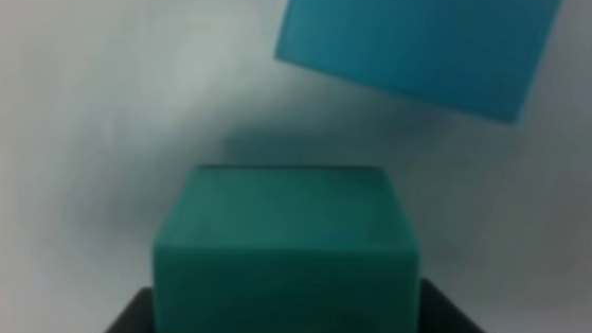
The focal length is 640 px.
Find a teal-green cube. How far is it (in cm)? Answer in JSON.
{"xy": [284, 259], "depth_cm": 10.9}
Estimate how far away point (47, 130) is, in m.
0.16
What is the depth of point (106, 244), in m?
0.16
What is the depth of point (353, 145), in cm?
15.2
